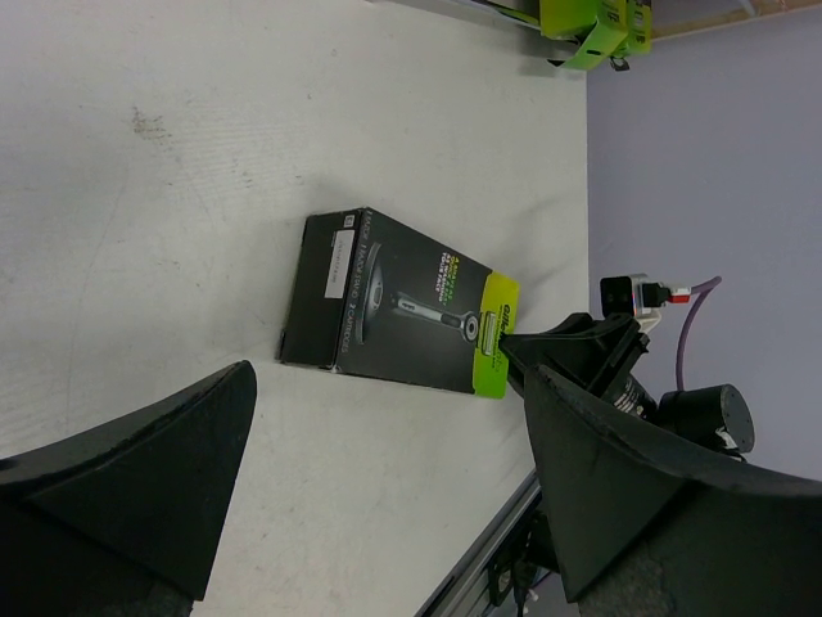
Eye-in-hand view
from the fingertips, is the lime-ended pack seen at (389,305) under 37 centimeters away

Yes.

